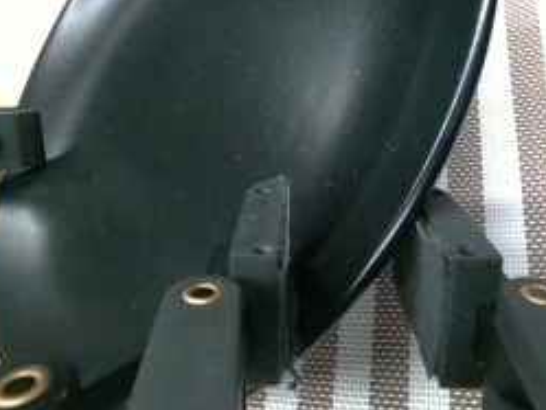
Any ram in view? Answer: No.
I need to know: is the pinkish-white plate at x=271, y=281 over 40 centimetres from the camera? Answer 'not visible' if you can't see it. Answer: not visible
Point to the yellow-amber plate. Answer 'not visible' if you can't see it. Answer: not visible
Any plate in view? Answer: Yes.
